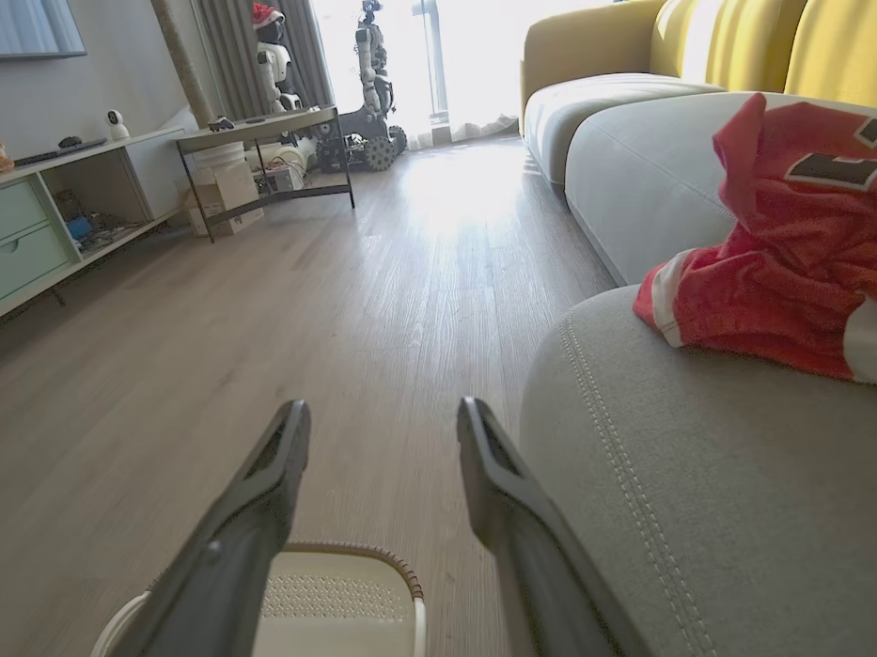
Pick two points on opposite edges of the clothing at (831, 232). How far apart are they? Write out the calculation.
Physical size ≈ 14.4 cm
Edges: (804, 369), (856, 114)
Size in the image = √((856 - 804)² + (369 - 114)²) = 260 px
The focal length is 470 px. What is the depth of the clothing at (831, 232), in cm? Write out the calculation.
Distance from the camera = focal length × physical size / size in the image = 470 × 14.4 / 260 = 26.0 cm
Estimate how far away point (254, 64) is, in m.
3.428
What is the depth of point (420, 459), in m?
0.802
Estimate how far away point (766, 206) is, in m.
0.255
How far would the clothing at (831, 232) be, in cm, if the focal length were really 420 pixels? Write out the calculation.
Distance from the camera = focal length × physical size / size in the image = 420 × 14.4 / 260 = 23.3 cm
